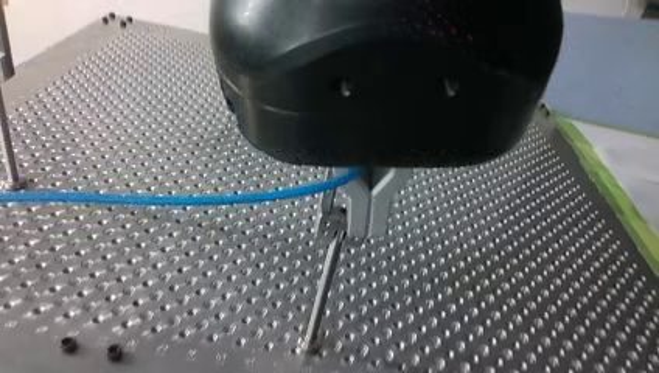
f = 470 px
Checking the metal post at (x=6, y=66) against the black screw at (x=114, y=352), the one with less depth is the black screw.
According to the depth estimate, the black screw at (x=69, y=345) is 12.1 inches from the camera.
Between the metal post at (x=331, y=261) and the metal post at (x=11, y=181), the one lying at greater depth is the metal post at (x=11, y=181).
